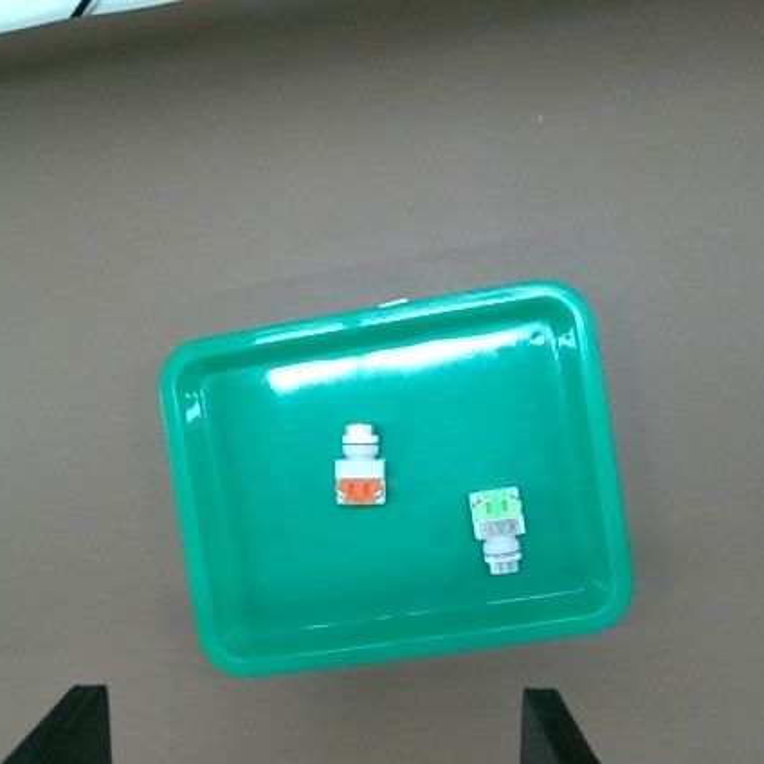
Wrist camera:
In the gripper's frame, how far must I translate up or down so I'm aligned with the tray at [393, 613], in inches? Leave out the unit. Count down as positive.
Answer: 4.3
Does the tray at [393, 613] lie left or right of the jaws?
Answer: right
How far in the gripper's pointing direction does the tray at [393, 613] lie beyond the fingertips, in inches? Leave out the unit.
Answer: 14.9
